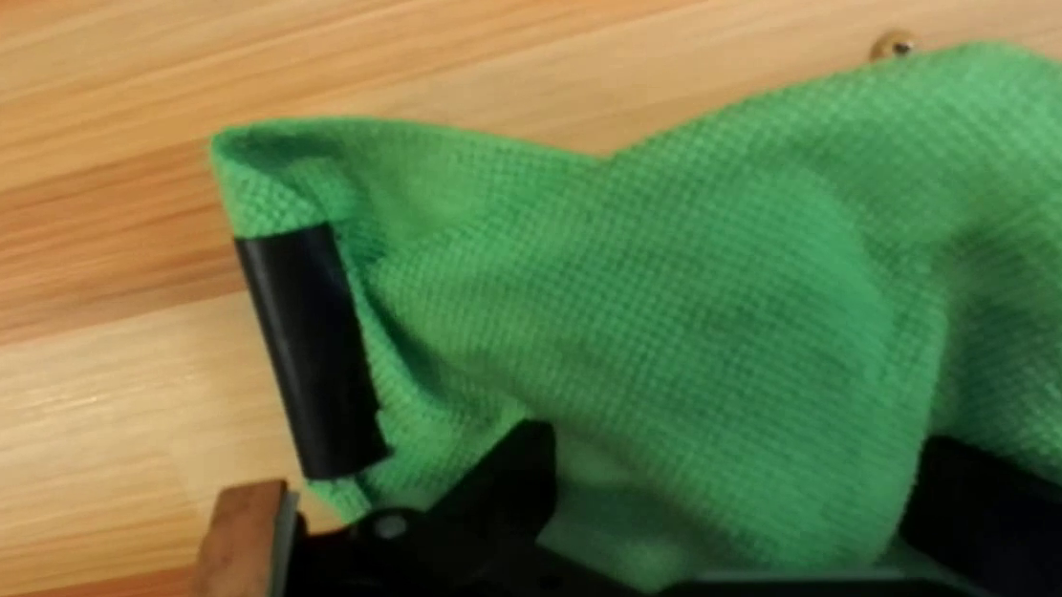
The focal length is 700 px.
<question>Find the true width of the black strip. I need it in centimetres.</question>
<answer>1.8 centimetres</answer>
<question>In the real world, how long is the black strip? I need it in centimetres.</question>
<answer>5.1 centimetres</answer>
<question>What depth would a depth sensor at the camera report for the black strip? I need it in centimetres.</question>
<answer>14.2 centimetres</answer>
